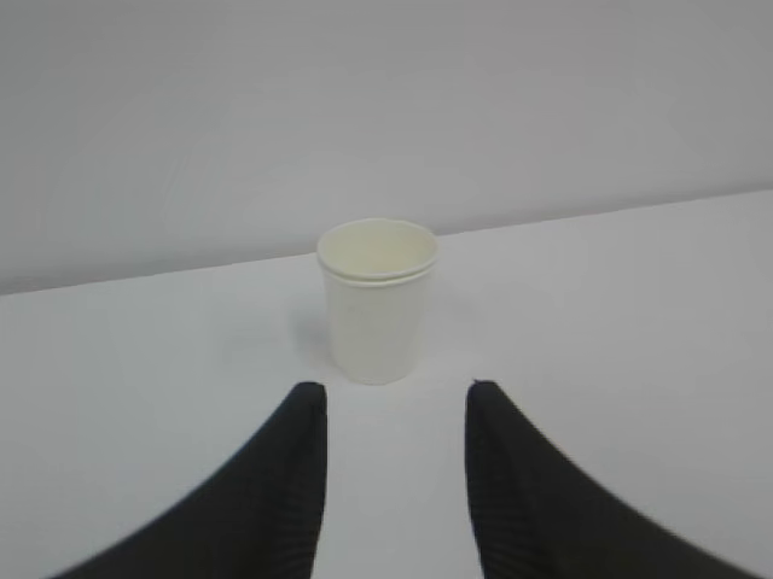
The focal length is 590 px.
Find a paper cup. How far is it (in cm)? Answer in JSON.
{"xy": [376, 300], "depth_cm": 33.3}
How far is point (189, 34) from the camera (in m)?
0.417
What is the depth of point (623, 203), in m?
0.643
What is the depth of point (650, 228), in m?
0.580
